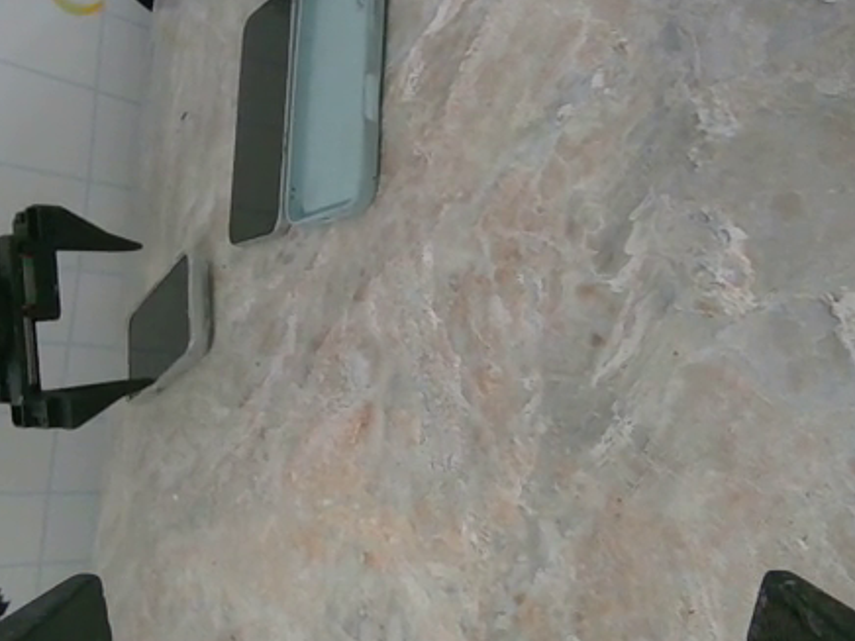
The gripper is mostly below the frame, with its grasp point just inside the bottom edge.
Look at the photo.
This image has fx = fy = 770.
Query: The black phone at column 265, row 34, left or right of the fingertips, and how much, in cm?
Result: 9.7 cm to the left
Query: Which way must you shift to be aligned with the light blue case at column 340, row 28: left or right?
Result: left
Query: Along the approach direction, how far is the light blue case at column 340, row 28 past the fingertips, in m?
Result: approx. 0.361 m
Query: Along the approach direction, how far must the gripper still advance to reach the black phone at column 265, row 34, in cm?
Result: approx. 41.9 cm
